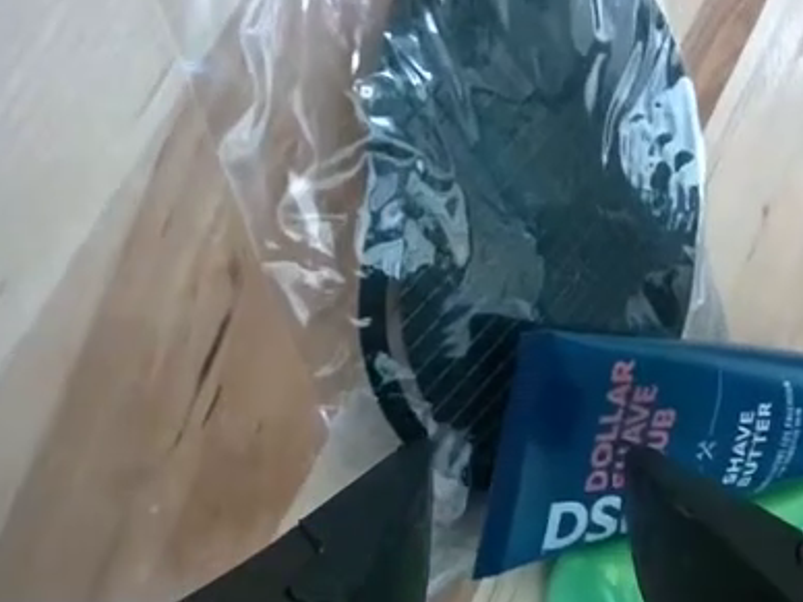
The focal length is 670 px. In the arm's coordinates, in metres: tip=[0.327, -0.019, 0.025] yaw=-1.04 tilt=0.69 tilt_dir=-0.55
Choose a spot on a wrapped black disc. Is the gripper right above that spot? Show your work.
Wrapped black disc: pixel (526, 187)
Where the gripper would land: (529, 484)
Gap right in the image ≈ 0.001 m
Gap up in the image ≈ 0.048 m
Image right, in the arm's axes = (cos(yaw), sin(yaw)) = (cos(-1.04), sin(-1.04)) = (0.506, -0.862)
Image up, in the arm's axes = (-sin(yaw), cos(yaw)) = (0.862, 0.506)
Move = gap right × image right + gap up × image up = 0.001 × (0.506, -0.862) + 0.048 × (0.862, 0.506) = (0.042, 0.023) m
Target = tip + move = (0.327, -0.019) + (0.042, 0.023) = (0.369, 0.004) m
Length of the move = √(0.042² + 0.023²) = 0.048 m
Lined up (within 0.02 m)? 0.048 ≥ 0.02, so no
